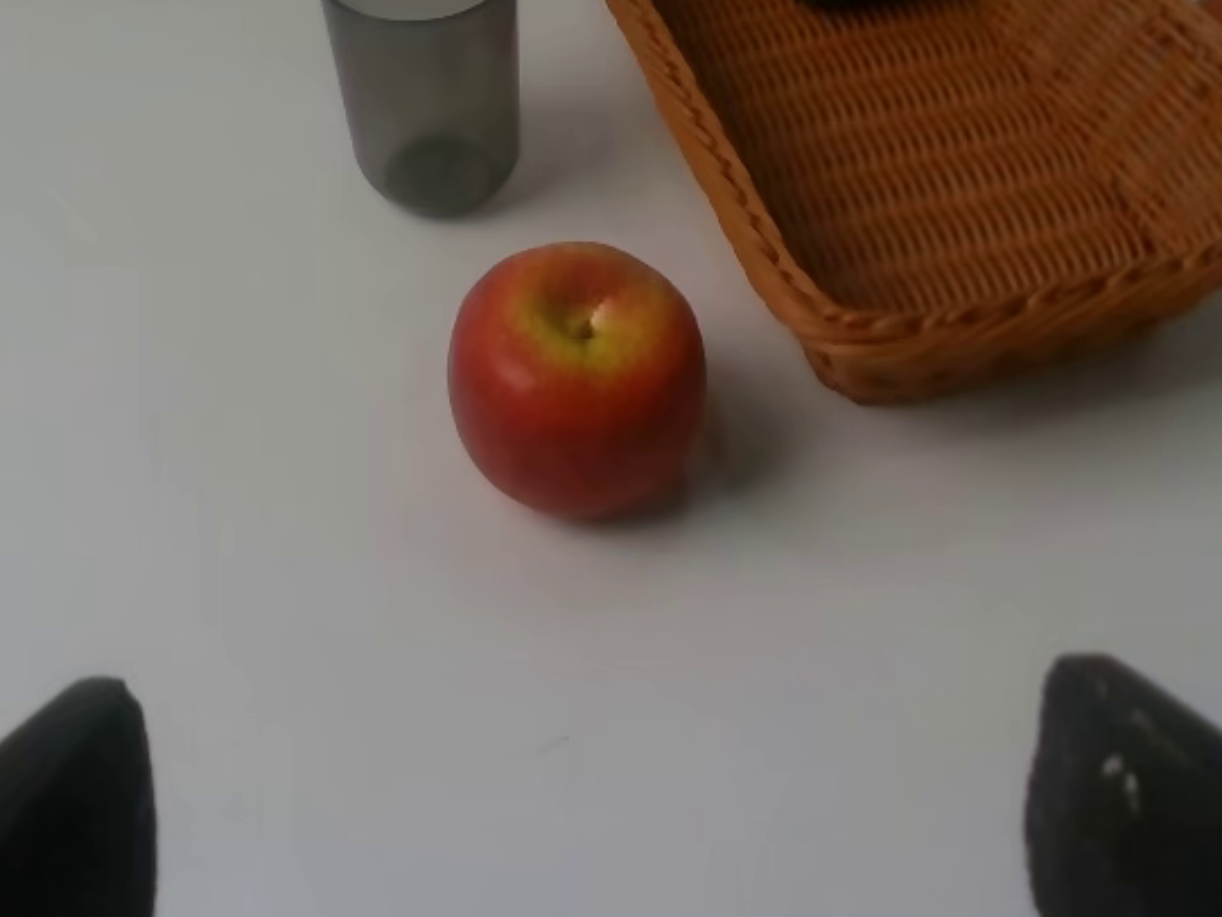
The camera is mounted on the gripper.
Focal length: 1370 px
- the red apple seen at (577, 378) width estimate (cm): 7.4
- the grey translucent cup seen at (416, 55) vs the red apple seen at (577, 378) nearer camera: red apple
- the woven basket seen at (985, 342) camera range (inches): 15.4
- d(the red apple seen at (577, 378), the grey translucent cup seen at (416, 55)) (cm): 13.4
